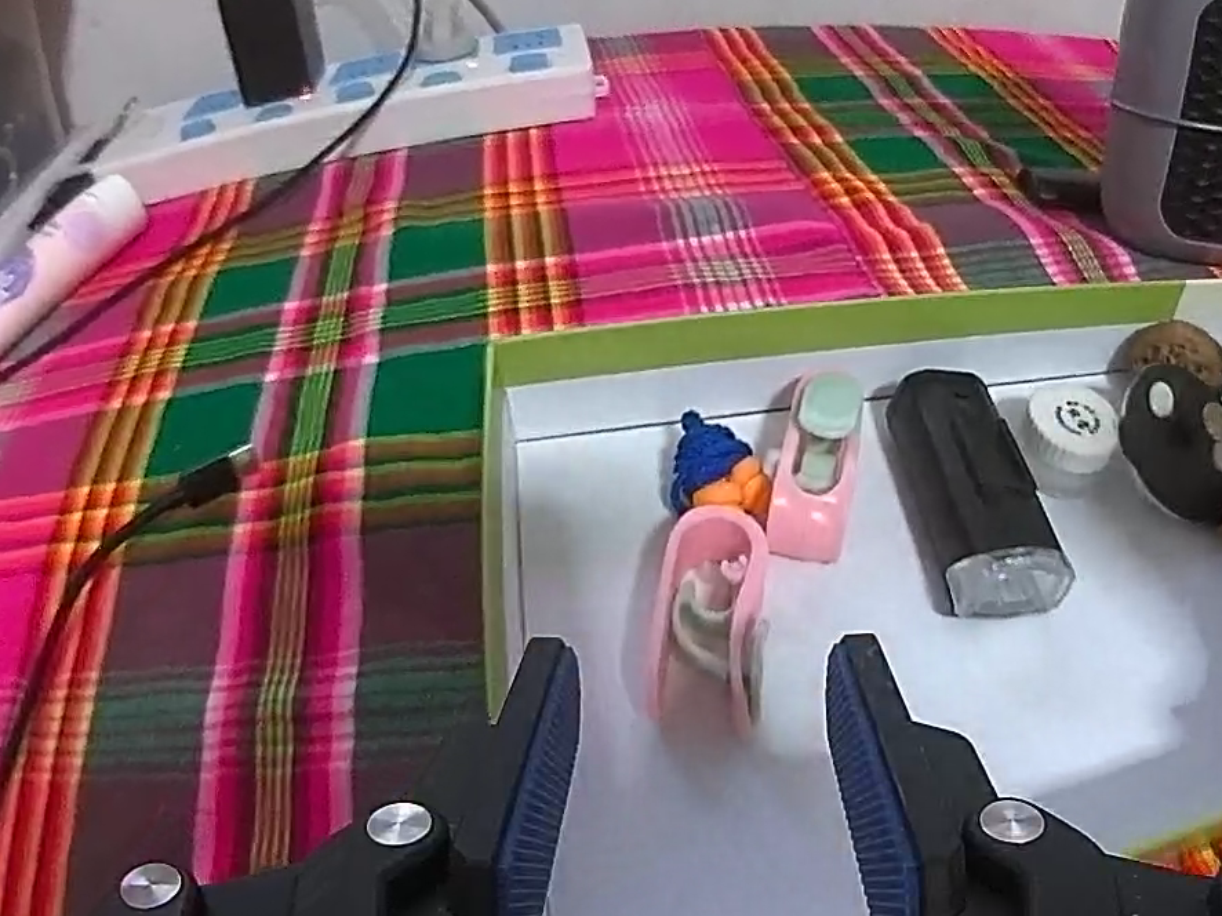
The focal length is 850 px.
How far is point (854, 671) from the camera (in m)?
0.108
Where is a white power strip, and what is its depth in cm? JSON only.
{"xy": [528, 76], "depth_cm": 35.2}
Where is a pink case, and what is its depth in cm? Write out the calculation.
Position in the image: (712, 530)
Opposite edges: (700, 706), (713, 507)
Span in the image = √((713 - 700)² + (706 - 507)²) = 199 px
Physical span ≈ 4.3 cm
Depth = focal length · physical span / span in the image = 850 · 4.3 / 199 = 18.4 cm
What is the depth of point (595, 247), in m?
0.291
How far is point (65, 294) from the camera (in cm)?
27.8
